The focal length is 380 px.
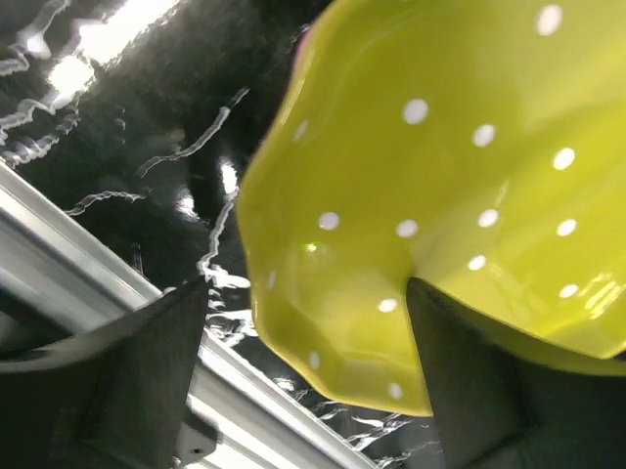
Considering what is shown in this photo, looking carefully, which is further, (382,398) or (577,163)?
(382,398)

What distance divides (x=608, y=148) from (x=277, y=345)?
13.9 cm

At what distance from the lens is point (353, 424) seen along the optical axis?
0.25 meters

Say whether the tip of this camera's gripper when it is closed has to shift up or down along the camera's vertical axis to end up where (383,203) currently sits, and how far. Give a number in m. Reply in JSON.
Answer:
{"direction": "up", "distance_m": 0.031}

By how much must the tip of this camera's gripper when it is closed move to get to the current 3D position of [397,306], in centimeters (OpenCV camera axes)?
(3.7, 1.0, 1.2)

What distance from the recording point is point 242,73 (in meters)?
0.13

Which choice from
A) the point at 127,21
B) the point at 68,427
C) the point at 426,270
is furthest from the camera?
the point at 426,270

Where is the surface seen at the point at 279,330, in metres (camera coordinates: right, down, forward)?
(-0.013, 0.035, 0.142)

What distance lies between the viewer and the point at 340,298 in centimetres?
15.2

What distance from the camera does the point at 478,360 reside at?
84mm

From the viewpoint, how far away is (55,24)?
0.12 m

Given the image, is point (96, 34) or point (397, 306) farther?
point (397, 306)

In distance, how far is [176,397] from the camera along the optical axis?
0.356ft

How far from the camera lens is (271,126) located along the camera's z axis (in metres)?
0.14

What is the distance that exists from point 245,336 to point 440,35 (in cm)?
16.1

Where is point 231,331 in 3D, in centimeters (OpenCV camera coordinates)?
(-4.3, 4.9, 19.8)

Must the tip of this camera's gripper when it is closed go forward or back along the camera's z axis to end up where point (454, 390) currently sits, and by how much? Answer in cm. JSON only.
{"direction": "back", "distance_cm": 5.2}

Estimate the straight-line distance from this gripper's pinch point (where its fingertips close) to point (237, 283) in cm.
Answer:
4.7

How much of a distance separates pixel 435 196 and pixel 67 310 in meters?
0.18

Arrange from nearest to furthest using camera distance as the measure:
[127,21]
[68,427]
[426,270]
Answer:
[68,427], [127,21], [426,270]

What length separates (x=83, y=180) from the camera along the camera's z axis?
0.484 feet

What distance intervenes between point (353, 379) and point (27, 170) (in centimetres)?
15.5

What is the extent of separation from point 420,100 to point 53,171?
0.448 feet

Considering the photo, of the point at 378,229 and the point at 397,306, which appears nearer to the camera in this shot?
the point at 378,229

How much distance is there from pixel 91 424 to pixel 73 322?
0.470 ft

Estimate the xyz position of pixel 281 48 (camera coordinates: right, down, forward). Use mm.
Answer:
(-11, -64, 129)

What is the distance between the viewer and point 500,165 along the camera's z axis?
132 mm
